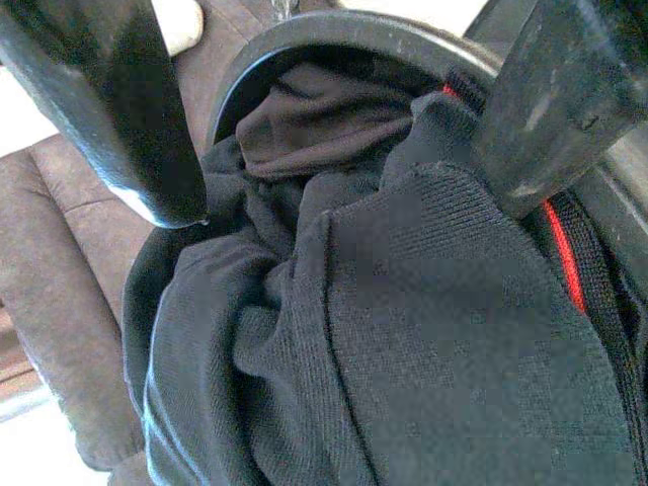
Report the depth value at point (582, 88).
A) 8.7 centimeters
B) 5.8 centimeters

B

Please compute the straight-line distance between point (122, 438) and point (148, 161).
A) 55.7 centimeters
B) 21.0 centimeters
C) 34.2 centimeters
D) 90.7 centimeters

D

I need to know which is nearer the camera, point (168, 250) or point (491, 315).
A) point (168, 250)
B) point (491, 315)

B

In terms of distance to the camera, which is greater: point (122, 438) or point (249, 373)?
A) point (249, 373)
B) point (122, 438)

B

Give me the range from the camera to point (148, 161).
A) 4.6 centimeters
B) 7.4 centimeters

B

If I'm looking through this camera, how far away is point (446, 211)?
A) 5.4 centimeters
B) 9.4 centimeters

B

